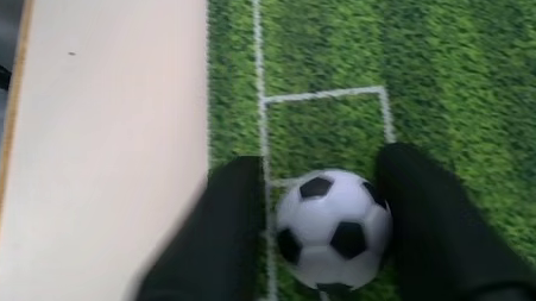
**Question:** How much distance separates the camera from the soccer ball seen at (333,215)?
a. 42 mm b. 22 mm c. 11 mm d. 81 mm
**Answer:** d. 81 mm

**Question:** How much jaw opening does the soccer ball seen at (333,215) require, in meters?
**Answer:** 0.021 m

